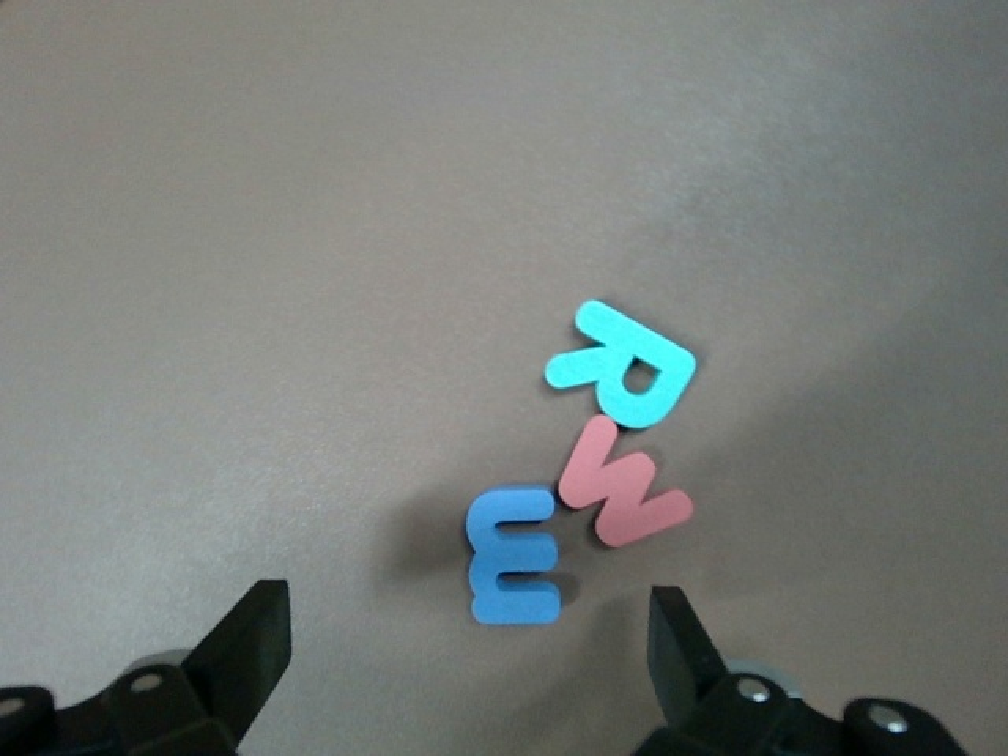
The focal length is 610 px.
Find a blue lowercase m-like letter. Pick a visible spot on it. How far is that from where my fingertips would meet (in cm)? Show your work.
Where the fingertips would meet: pixel (470, 615), depth ≈ 16.4 cm
Blue lowercase m-like letter: pixel (501, 602), depth ≈ 16.5 cm
Forward = object depth − fingertip depth = 16.5 − 16.4 = 0.1 cm
Right of the fingertips ≈ 0.8 cm
Down from the fingertips ≈ -0.3 cm
Straight-line distance = √(forward² + right² + down²) = √(0.1² + 0.8² + (-0.3)²) = 0.9 cm
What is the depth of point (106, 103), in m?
0.185
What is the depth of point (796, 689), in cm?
16.2
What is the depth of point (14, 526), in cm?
19.0
